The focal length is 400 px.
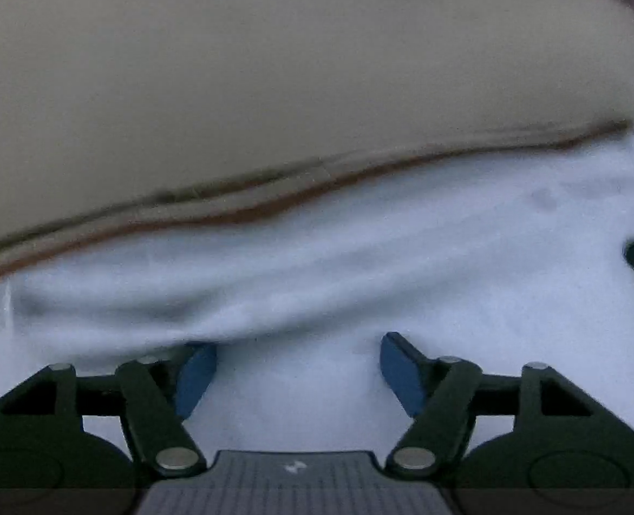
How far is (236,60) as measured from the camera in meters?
0.183

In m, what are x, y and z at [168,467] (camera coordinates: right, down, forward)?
(-0.025, 0.037, 0.061)

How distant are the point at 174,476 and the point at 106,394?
0.127ft

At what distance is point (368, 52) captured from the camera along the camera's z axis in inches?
7.95

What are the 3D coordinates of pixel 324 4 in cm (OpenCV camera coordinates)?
(0.5, -12.8, 17.7)

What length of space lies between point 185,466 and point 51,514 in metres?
0.026

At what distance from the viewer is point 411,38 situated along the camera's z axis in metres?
0.203

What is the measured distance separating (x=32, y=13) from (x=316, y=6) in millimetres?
142

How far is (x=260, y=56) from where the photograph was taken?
0.610 feet

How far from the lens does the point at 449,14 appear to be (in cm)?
19.8

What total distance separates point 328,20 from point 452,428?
0.192m

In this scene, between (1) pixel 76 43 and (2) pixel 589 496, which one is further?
(1) pixel 76 43

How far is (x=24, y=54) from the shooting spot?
0.456 feet

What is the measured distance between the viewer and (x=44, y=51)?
14.3 cm

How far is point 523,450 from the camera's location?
0.207ft

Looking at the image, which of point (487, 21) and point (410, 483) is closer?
point (410, 483)

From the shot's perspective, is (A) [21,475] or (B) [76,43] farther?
(B) [76,43]

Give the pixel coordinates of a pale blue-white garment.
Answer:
(342, 258)
